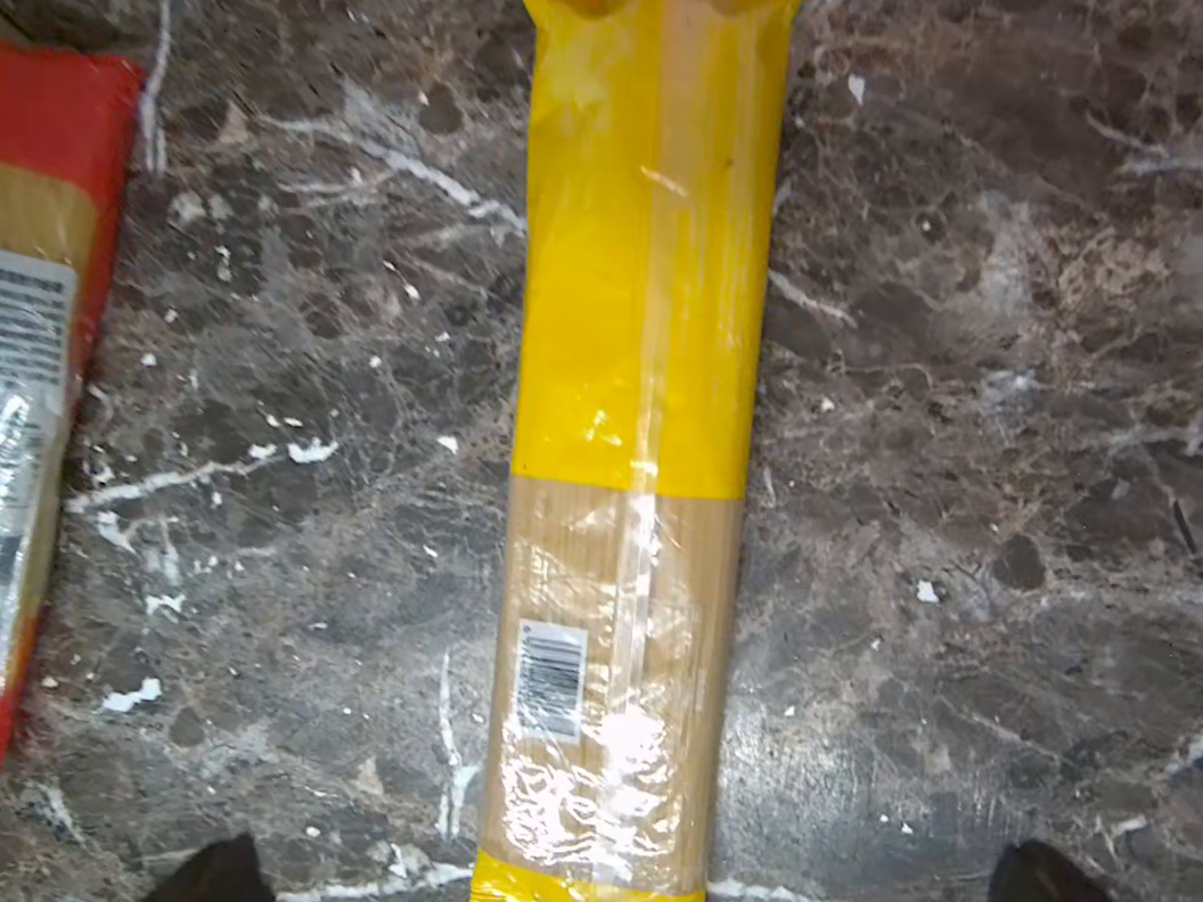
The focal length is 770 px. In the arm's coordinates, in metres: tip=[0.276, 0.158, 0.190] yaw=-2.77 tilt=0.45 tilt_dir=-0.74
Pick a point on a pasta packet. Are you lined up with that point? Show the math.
Pasta packet: pixel (663, 57)
Spot straight below the gripper: (724, 577)
Gap right in the image ≈ -0.021 m
Gap up in the image ≈ 0.151 m
Image right, in the arm's axes = (cos(yaw), sin(yaw)) = (cos(-2.77), sin(-2.77)) = (-0.932, -0.363)
Image up, in the arm's axes = (-sin(yaw), cos(yaw)) = (0.363, -0.932)
Move = gap right × image right + gap up × image up = -0.021 × (-0.932, -0.363) + 0.151 × (0.363, -0.932) = (0.074, -0.133) m
Goal = tip + move = (0.276, 0.158) + (0.074, -0.133) = (0.350, 0.025) m
Distance to move = √(0.074² + (-0.133)²) = 0.152 m
Lined up (within 0.02 m)? 0.152 ≥ 0.02, so no
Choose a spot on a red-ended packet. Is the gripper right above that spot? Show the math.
Red-ended packet: pixel (2, 123)
Spot straight below the gripper: (724, 577)
Gap right in the image ≈ -0.258 m
Gap up in the image ≈ 0.143 m
Image right, in the arm's axes = (cos(yaw), sin(yaw)) = (cos(-2.77), sin(-2.77)) = (-0.932, -0.363)
Image up, in the arm's axes = (-sin(yaw), cos(yaw)) = (0.363, -0.932)
Move = gap right × image right + gap up × image up = -0.258 × (-0.932, -0.363) + 0.143 × (0.363, -0.932) = (0.292, -0.040) m
Goal = tip + move = (0.276, 0.158) + (0.292, -0.040) = (0.568, 0.118) m
Distance to move = √(0.292² + (-0.040)²) = 0.295 m
Lined up (within 0.02 m)? 0.295 ≥ 0.02, so no
